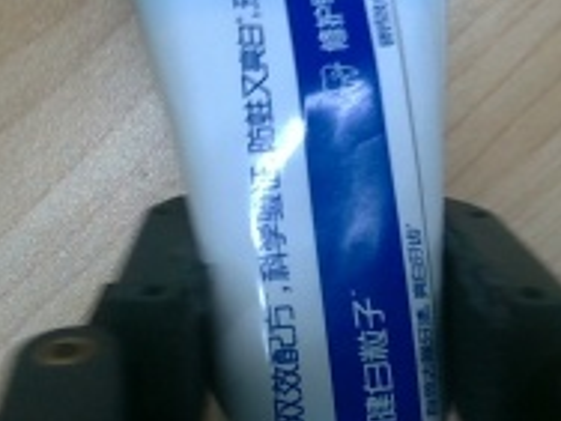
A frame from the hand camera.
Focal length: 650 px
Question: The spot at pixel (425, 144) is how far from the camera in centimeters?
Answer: About 8.3 cm.

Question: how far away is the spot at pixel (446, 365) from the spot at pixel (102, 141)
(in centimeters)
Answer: Somewhere around 6.8 cm.

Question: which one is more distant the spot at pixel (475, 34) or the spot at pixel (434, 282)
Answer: the spot at pixel (475, 34)

